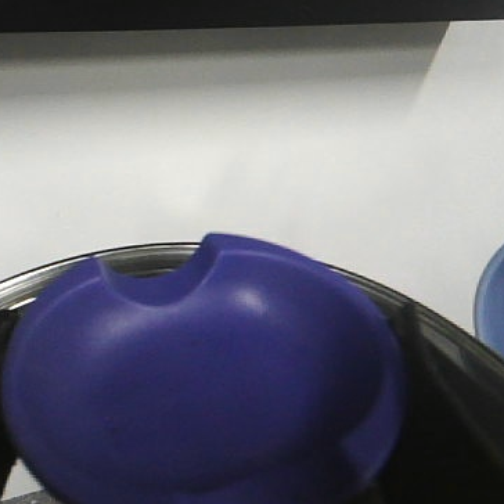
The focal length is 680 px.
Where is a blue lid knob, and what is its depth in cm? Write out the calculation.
Position in the image: (222, 392)
Edge pixels: (3, 381), (403, 381)
Apparent size = 403 - 3 = 400 px
True size ~ 4.9 cm
Depth = focal length * true size / apparent size = 680 * 4.9 / 400 = 8.3 cm
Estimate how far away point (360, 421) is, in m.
0.083
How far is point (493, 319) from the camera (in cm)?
25.8
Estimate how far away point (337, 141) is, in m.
0.469
